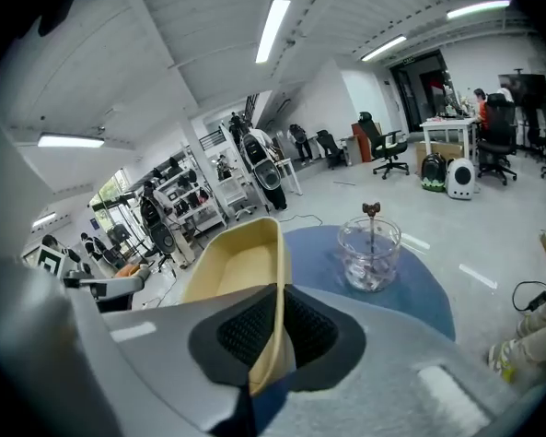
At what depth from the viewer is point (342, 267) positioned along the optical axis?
23.6 cm

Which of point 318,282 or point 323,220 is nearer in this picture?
point 318,282

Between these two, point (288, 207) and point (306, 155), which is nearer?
point (288, 207)

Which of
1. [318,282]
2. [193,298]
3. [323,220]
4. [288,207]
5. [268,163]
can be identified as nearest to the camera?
[193,298]

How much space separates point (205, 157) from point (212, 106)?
120.8 cm

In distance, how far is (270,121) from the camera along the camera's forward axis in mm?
5526

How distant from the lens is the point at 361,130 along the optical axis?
2.567m

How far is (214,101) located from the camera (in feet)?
8.356

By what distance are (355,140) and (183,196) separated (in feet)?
13.318

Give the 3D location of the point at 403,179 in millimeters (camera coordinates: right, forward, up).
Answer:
(1921, 1544, 585)

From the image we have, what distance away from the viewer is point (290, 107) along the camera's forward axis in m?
4.258

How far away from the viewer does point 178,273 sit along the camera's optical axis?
6.493 feet

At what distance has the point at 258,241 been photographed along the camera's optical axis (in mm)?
174

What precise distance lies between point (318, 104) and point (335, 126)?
34.31 inches

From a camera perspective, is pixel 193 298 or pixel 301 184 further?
pixel 301 184

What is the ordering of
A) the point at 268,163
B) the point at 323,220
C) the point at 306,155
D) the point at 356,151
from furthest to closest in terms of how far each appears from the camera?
the point at 306,155, the point at 356,151, the point at 268,163, the point at 323,220

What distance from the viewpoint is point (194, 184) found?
2706 mm

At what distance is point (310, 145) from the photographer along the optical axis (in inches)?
165.15

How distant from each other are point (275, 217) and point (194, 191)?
5.775 ft

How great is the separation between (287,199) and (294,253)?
2495 millimetres

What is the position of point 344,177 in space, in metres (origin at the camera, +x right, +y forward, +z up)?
(1.442, 2.557, 0.833)

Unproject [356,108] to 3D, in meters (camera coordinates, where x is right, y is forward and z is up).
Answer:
(1.939, 2.463, 2.617)

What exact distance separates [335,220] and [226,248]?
5.001 feet
